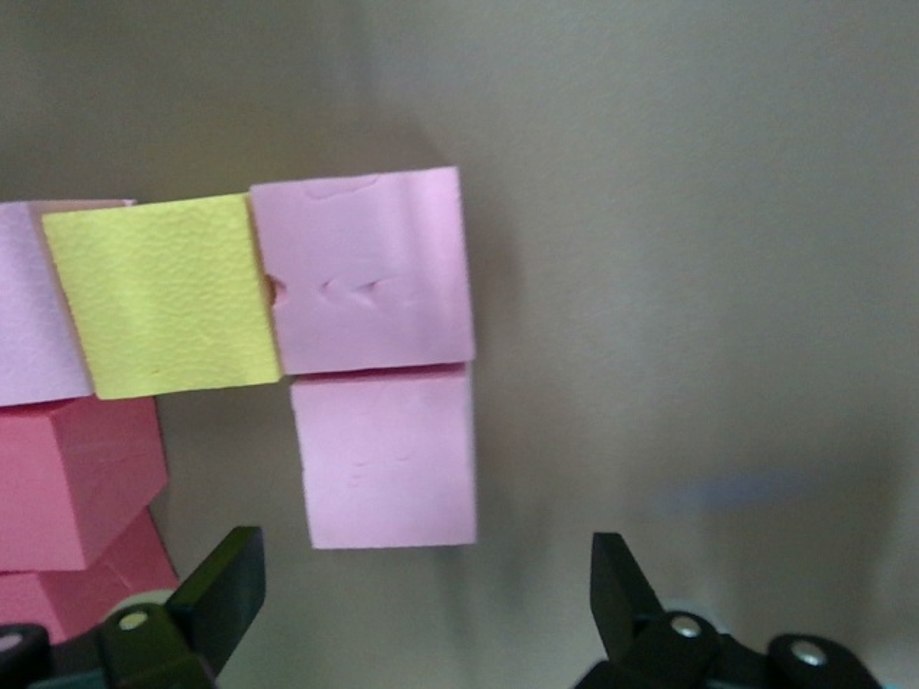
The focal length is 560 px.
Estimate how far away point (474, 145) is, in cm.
21.2
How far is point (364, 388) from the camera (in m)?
0.179
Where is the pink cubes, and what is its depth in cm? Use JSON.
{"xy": [388, 458], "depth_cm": 18.6}
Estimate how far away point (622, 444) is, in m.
0.247
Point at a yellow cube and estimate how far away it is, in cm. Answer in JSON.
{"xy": [167, 294], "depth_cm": 16.9}
